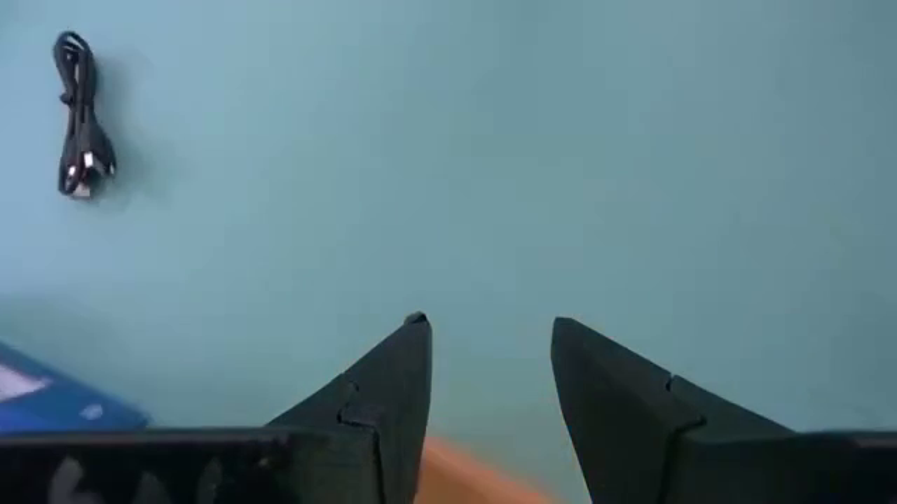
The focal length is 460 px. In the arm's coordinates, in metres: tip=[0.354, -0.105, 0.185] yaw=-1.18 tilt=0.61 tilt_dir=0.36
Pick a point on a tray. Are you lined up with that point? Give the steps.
Tray: pixel (470, 473)
Where the gripper would land if lowered straight down: (463, 360)
Gap right in the image ≈ 0.004 m
Gap up in the image ≈ -0.069 m
Image right, in the arm's axes = (cos(yaw), sin(yaw)) = (cos(-1.18), sin(-1.18)) = (0.381, -0.925)
Image up, in the arm's axes = (-sin(yaw), cos(yaw)) = (0.925, 0.381)
Move = gap right * image right + gap up * image up = 0.004 * (0.381, -0.925) + (-0.069) * (0.925, 0.381) = (-0.062, -0.030) m
Goal = tip + move = (0.354, -0.105) + (-0.062, -0.030) = (0.292, -0.135) m
Length of the move = sqrt((-0.062)^2 + (-0.030)^2) = 0.069 m
Lined up (within 0.02 m)? 0.069 >= 0.02, so no
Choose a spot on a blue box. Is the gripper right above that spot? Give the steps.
Blue box: pixel (56, 399)
Where the gripper would land if lowered straight down: (463, 360)
Gap right in the image ≈ -0.239 m
Gap up in the image ≈ -0.024 m
Image right, in the arm's axes = (cos(yaw), sin(yaw)) = (cos(-1.18), sin(-1.18)) = (0.381, -0.925)
Image up, in the arm's axes = (-sin(yaw), cos(yaw)) = (0.925, 0.381)
Move = gap right * image right + gap up * image up = -0.239 * (0.381, -0.925) + (-0.024) * (0.925, 0.381) = (-0.113, 0.212) m
Goal = tip + move = (0.354, -0.105) + (-0.113, 0.212) = (0.241, 0.107) m
Length of the move = sqrt((-0.113)^2 + 0.212^2) = 0.240 m
Lined up (within 0.02 m)? 0.240 >= 0.02, so no
